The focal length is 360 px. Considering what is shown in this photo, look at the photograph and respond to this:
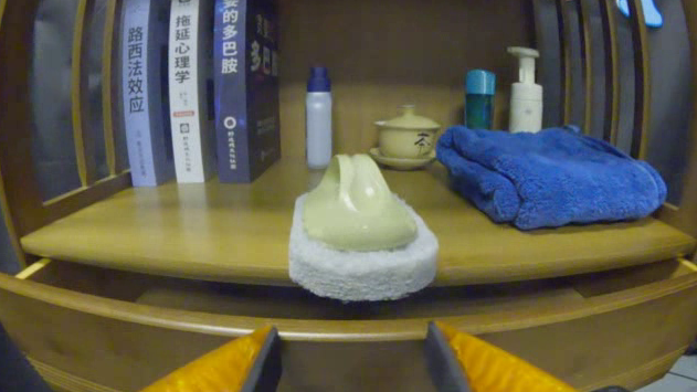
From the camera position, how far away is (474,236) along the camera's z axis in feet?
0.760

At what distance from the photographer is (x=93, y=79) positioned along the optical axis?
297 millimetres

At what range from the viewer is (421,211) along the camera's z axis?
283 millimetres

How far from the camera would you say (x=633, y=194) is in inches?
8.84

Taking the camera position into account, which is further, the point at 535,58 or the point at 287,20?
the point at 287,20

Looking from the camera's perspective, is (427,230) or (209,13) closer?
(427,230)

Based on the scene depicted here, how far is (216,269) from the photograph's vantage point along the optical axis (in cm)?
19.0

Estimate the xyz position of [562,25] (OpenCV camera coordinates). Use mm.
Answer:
(283, -259, 366)

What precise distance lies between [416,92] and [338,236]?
40.4 centimetres

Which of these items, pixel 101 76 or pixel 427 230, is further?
pixel 101 76

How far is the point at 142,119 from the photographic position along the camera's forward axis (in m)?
0.337

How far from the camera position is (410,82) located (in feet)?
1.649

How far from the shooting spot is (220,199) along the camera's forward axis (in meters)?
0.314

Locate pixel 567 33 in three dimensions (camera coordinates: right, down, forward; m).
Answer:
(0.287, -0.246, 0.366)

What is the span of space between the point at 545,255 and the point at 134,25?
45.2 centimetres

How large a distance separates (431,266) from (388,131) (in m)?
0.273

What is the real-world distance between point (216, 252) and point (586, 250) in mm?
238
